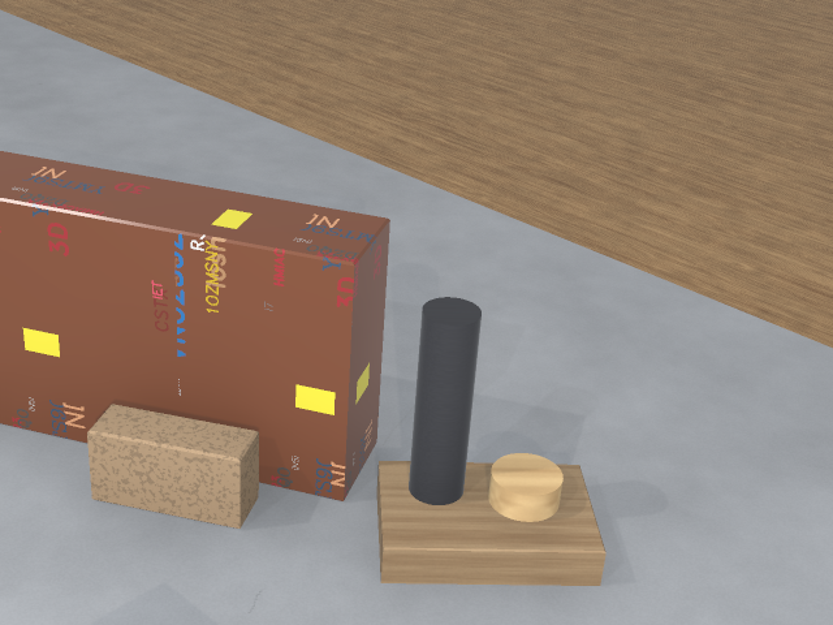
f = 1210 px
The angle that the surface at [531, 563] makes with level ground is 90 deg.
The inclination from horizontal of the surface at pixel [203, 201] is 0 deg.
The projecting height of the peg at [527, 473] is 1 centimeter.
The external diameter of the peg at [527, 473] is 2 centimeters.
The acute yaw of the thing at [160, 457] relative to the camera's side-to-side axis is 13 deg.
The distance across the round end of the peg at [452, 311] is 2 centimeters.
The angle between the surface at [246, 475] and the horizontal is 90 deg.
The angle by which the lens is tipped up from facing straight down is 62 deg.
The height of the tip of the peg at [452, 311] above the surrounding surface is 7 centimeters.
